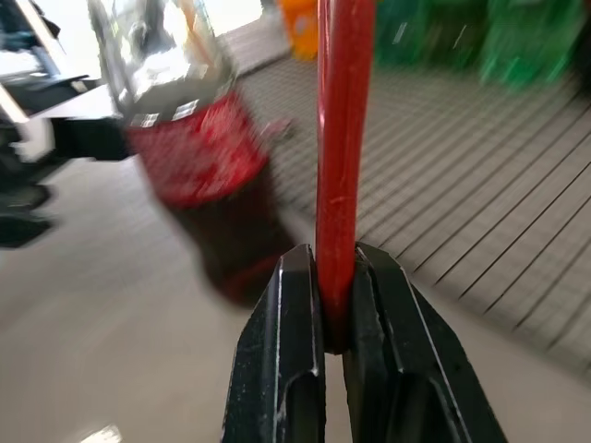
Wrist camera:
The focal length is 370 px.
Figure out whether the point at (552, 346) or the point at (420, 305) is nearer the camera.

point at (420, 305)

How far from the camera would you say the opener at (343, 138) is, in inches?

2.5

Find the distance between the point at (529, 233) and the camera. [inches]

8.0

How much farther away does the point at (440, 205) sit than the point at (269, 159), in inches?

2.8

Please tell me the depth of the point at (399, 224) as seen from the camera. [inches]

9.1

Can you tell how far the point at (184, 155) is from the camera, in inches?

5.6

